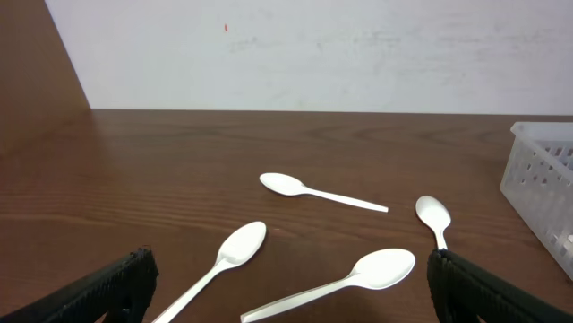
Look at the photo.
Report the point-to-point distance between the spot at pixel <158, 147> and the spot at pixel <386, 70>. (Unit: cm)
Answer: 43.7cm
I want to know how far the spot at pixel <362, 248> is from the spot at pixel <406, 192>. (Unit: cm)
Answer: 11.9cm
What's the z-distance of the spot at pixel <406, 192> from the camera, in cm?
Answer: 38.0cm
